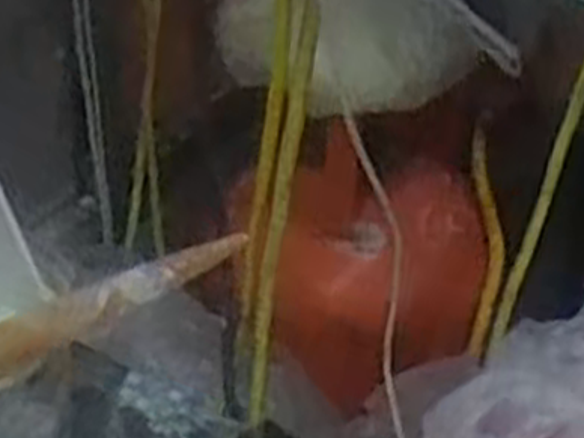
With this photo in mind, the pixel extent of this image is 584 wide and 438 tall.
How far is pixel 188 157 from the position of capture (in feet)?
3.813

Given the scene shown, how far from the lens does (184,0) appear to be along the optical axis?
102.9cm

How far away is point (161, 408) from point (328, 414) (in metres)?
0.324

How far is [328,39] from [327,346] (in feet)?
0.881

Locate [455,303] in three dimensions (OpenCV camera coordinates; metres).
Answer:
(0.163, 0.084, 1.190)

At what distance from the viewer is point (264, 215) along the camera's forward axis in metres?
0.672

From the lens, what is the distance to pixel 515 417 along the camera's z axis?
2.534 ft

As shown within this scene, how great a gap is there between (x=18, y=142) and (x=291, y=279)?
258 millimetres

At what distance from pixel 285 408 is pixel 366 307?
4.48 inches

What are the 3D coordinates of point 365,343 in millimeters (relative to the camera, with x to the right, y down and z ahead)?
(64, 110, 1052)

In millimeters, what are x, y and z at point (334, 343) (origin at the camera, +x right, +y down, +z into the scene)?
(38, 110, 1049)

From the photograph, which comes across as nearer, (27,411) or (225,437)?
(27,411)

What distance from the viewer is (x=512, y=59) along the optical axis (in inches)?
42.02

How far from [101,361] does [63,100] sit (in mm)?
358

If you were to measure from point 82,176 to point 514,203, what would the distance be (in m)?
0.519

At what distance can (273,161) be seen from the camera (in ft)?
2.137

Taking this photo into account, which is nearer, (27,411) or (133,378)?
(27,411)

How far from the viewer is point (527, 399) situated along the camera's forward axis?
0.780 meters

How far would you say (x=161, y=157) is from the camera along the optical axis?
3.824ft

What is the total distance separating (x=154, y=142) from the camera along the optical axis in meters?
1.153
